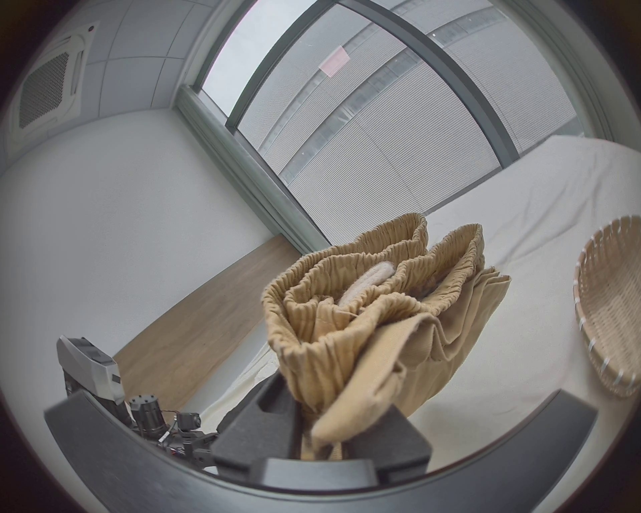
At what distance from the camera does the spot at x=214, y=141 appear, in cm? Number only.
118.8

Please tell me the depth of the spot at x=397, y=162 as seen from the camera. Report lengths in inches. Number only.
37.1

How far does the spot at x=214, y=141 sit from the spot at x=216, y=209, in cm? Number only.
65.5

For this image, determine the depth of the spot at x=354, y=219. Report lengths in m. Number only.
1.252

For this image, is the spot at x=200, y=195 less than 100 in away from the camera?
Yes

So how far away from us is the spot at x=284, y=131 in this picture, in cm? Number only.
115.6

